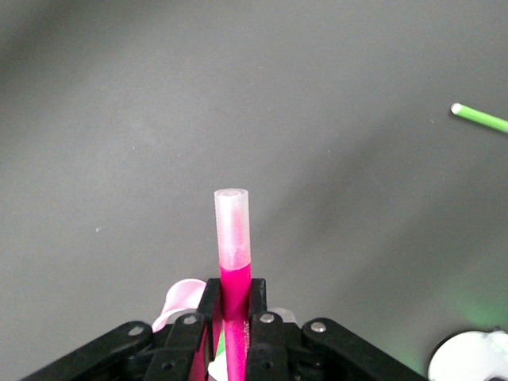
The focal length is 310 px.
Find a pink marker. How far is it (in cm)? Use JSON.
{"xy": [232, 202], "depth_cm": 13.6}
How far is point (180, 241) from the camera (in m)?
0.483
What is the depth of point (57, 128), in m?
0.438
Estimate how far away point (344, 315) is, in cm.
53.4
